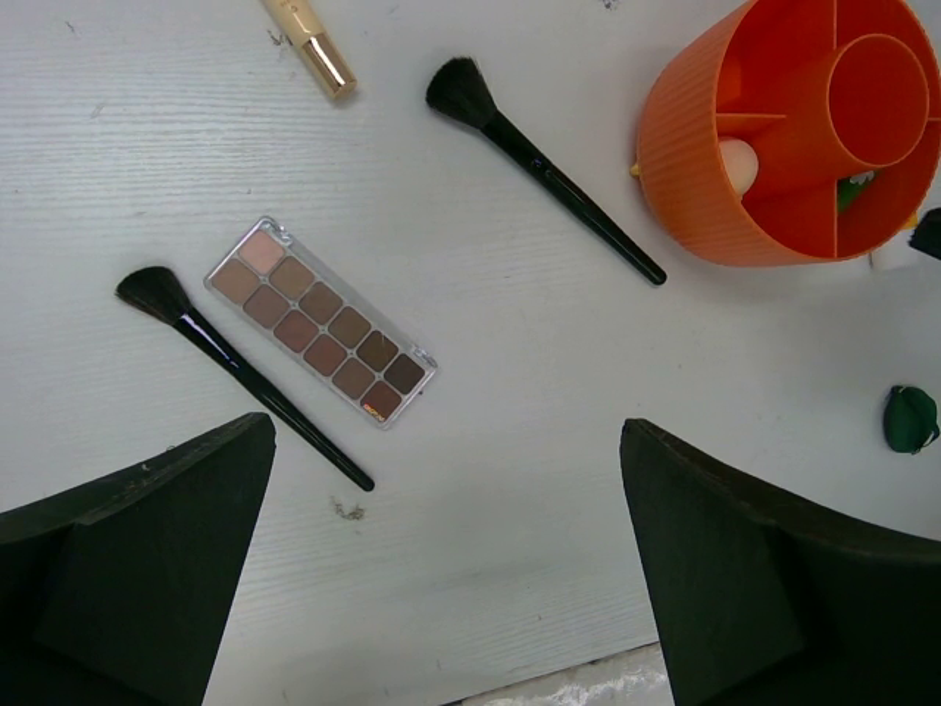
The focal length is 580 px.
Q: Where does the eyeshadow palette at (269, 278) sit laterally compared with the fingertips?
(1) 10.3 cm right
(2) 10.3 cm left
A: (2)
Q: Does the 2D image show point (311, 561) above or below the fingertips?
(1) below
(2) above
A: (1)
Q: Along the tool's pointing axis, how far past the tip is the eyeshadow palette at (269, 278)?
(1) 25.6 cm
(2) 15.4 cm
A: (2)
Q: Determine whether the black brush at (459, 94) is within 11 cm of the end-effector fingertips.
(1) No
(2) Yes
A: (1)
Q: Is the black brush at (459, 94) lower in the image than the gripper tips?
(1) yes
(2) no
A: (2)
